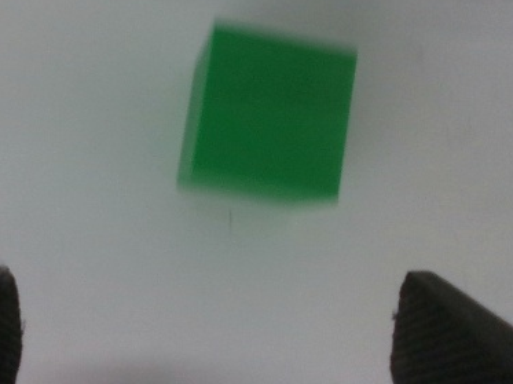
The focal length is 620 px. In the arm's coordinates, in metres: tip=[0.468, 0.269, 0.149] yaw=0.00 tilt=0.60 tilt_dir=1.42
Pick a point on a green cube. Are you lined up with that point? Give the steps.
Green cube: pixel (267, 117)
Where the gripper would land if lowered straight down: (157, 312)
Error right in the image ~ 0.032 m
Error up in the image ~ 0.063 m
Image right, in the arm's axes = (cos(yaw), sin(yaw)) = (cos(0.00), sin(0.00)) = (1.000, 0.000)
Image up, in the arm's axes = (-sin(yaw), cos(yaw)) = (0.000, 1.000)
Move = error right * image right + error up * image up = 0.032 * (1.000, 0.000) + 0.063 * (0.000, 1.000) = (0.032, 0.063) m
Goal = tip + move = (0.468, 0.269) + (0.032, 0.063) = (0.500, 0.332) m
Length of the move = sqrt(0.032**2 + 0.063**2) = 0.071 m
Lined up (within 0.02 m)? 0.071 >= 0.02, so no
